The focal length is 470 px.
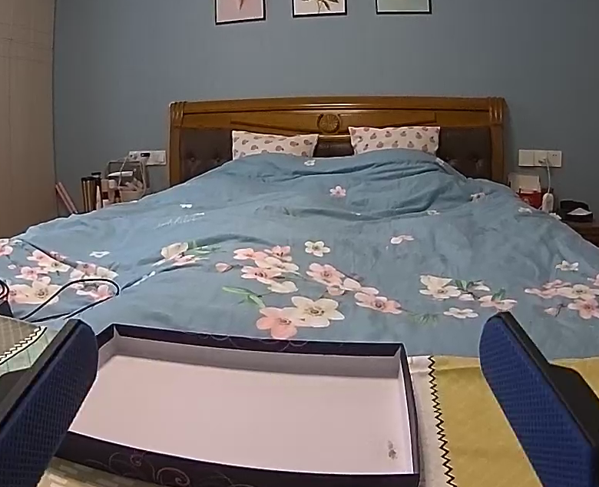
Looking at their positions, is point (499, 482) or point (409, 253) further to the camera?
point (409, 253)

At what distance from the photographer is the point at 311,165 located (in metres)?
2.135

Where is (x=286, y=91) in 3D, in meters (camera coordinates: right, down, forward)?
(-0.066, -0.818, 2.451)

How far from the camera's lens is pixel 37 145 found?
265.2cm

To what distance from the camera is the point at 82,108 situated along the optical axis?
8.946 ft

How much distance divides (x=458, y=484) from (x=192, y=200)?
1594 millimetres

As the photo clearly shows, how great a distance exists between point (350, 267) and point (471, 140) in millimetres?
1506

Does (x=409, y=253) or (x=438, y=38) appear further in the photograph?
(x=438, y=38)

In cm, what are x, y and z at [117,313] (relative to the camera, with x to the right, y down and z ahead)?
(-28.2, 11.5, 69.7)

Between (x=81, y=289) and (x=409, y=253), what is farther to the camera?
(x=409, y=253)

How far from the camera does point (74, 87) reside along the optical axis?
2703 mm

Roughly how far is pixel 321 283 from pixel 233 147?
168.6cm

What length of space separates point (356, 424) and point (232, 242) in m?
0.728

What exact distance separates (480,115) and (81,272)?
78.18 inches

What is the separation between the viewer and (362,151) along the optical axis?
7.242 ft

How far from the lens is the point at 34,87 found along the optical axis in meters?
2.553

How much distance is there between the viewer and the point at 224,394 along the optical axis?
1.331 feet

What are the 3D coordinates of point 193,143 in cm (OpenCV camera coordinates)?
(-58.0, -54.5, 250.7)

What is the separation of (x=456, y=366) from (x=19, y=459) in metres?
0.418

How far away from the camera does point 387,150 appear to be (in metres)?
2.123

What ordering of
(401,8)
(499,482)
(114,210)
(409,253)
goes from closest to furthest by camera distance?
(499,482), (409,253), (114,210), (401,8)

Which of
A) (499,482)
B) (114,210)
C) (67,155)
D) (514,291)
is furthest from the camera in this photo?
(67,155)

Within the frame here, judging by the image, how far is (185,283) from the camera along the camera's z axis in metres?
0.798
